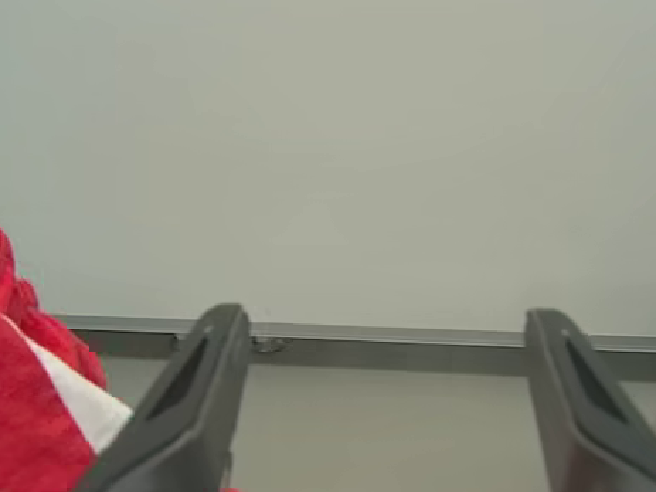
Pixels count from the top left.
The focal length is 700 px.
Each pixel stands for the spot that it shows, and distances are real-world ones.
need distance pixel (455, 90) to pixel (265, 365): 0.404 m
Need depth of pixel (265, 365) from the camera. 0.825 m
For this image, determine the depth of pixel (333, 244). 0.698 m
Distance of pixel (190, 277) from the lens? 0.754 m
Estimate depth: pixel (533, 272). 0.672 m
